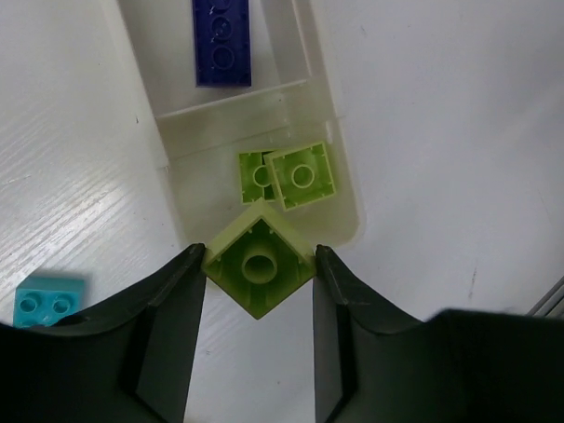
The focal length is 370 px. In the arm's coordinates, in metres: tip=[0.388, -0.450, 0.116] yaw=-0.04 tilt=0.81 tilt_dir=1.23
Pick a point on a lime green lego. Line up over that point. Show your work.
Lime green lego: pixel (259, 259)
Going straight down, the gripper lands at: (251, 254)
Gap right in the image ≈ 0.003 m
Gap up in the image ≈ -0.002 m
Image right, in the arm's axes = (cos(yaw), sin(yaw)) = (cos(-0.04), sin(-0.04)) = (0.999, -0.040)
Image up, in the arm's axes = (-sin(yaw), cos(yaw)) = (0.040, 0.999)
Move = gap right * image right + gap up * image up = 0.003 * (0.999, -0.040) + (-0.002) * (0.040, 0.999) = (0.003, -0.002) m
Goal = tip + move = (0.388, -0.450) + (0.003, -0.002) = (0.391, -0.452) m
Distance to move = sqrt(0.003^2 + (-0.002)^2) = 0.004 m
Lined up before the move (within 0.02 m)? 0.004 < 0.02, so yes
